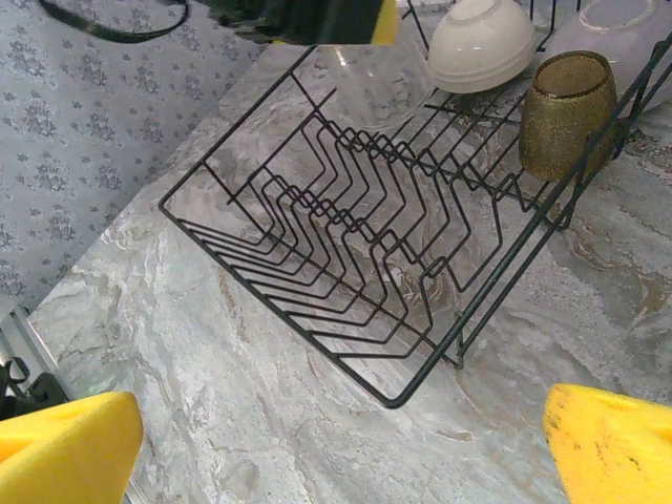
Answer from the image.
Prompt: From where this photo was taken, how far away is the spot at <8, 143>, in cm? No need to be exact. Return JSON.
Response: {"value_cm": 61}

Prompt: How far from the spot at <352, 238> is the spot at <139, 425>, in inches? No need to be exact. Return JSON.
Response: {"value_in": 14}

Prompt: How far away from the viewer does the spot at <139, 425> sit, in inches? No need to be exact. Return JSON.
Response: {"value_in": 4}

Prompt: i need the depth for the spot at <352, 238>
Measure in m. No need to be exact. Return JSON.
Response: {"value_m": 0.44}

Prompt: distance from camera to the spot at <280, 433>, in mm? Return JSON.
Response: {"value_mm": 352}

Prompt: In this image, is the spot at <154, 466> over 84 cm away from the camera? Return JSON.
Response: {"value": false}

